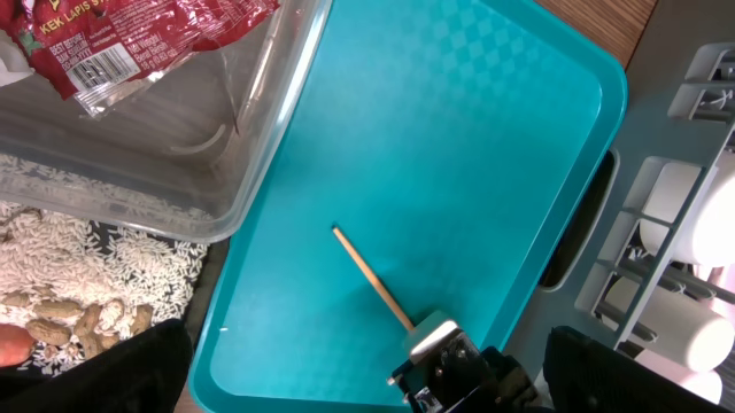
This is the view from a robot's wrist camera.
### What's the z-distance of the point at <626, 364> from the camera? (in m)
around 0.071 m

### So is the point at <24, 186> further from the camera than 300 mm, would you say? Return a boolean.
false

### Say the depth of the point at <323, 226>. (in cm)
around 30.8 cm

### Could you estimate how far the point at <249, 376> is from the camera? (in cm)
around 33.0 cm

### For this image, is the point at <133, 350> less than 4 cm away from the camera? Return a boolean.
false

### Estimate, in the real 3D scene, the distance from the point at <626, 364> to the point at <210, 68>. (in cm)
around 26.3 cm

